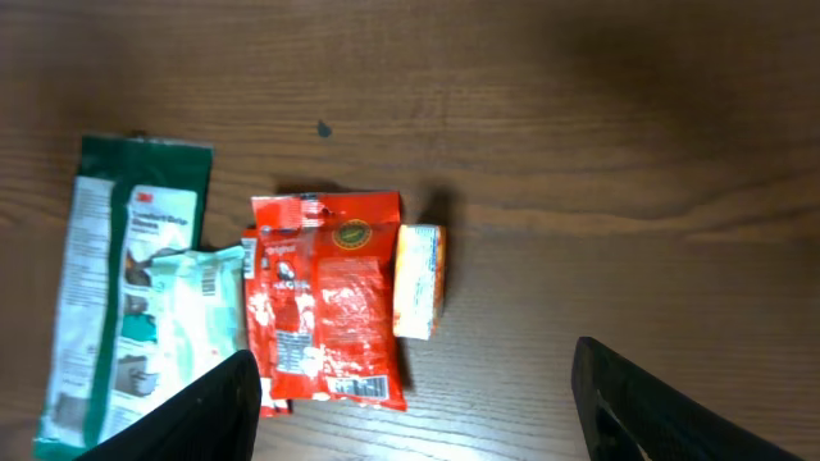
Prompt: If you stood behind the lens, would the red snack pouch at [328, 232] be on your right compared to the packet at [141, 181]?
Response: Yes.

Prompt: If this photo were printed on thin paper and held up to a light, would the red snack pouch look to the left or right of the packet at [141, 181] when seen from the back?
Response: Left.

